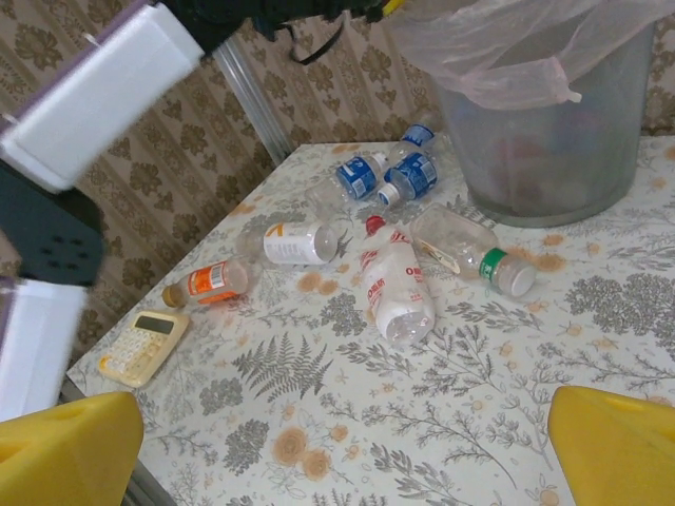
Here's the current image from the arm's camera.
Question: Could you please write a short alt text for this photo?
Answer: Empty-looking plastic bottles lie scattered on a floral-patterned surface as a robot gripper views them from above.

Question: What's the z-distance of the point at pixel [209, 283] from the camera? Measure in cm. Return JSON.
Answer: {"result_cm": 64.4}

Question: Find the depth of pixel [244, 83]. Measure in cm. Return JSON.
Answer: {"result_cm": 96.0}

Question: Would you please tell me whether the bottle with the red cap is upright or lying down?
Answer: Lying on its side

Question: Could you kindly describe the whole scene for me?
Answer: Several plastic bottles with blue, white, orange, red and green labels or markings are spread over a surface with a botanical print. A pale yellow calculator sits at the left, and a translucent bin with a plastic liner stands at the back right. Patterned wallpaper is behind them, with white and black robot parts at the upper left and yellow gripper tips in the lower corners.

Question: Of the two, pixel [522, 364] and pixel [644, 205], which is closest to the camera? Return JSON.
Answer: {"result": "pixel [522, 364]"}

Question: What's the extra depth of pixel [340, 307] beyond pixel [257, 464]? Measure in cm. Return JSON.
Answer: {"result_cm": 12.4}

